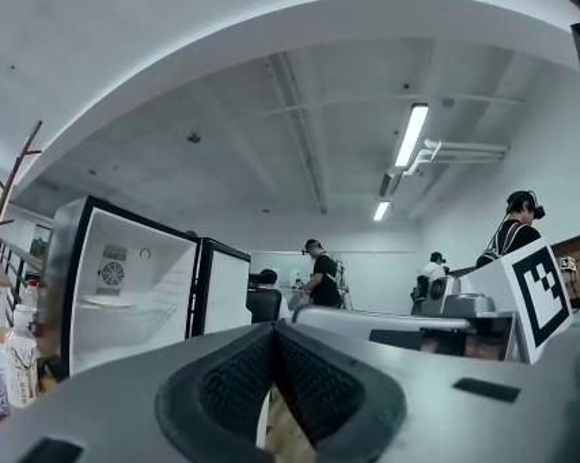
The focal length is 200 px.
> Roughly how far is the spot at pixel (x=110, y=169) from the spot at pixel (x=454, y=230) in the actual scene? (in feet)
25.1 ft.
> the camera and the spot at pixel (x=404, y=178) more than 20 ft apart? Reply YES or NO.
NO.
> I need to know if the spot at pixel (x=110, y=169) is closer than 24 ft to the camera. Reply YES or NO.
YES.
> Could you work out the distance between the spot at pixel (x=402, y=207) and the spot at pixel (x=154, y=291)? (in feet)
17.6 ft.
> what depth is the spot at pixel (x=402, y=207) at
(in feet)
15.7 ft.
